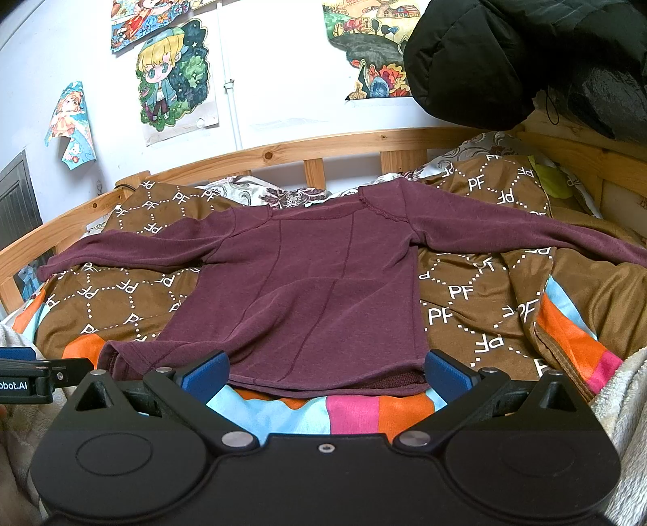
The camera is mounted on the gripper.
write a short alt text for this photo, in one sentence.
a long-sleeved top is spread out on a bed with a wooden frame, with a two-jaw gripper in the foreground.
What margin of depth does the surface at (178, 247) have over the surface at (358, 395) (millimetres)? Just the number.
279
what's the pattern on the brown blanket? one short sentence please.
it has white lettering and dotted lines printed on it.
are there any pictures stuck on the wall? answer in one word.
yes
